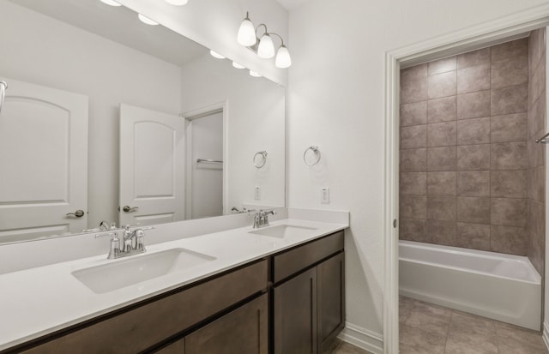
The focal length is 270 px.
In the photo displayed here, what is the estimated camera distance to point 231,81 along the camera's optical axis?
6.17ft

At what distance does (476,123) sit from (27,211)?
12.1 feet

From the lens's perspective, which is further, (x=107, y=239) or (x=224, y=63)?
(x=224, y=63)

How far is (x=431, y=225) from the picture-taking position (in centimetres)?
315

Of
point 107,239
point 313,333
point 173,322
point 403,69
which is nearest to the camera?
point 173,322

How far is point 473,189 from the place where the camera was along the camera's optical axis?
2889 mm

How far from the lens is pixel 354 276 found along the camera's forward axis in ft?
6.36

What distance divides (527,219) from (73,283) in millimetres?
3575

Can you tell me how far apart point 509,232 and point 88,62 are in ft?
12.1

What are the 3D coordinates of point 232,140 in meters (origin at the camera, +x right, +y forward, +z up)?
(-0.30, 1.91, 0.26)

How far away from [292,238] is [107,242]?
0.93m

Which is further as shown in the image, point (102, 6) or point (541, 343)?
point (541, 343)

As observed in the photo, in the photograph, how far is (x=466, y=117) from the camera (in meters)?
2.92

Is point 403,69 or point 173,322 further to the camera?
point 403,69

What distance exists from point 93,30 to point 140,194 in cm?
78

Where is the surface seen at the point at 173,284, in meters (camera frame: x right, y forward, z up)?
(-0.33, 0.87, -0.35)

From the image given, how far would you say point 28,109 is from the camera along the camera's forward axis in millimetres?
1029

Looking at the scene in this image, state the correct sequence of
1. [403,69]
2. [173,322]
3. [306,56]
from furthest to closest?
[403,69]
[306,56]
[173,322]

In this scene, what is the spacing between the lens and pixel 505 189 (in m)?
2.71

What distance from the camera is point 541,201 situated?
2102mm

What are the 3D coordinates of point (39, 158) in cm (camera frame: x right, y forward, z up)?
(-92, 105, 7)

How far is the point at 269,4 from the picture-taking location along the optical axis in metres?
2.13

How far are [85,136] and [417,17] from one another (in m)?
1.99
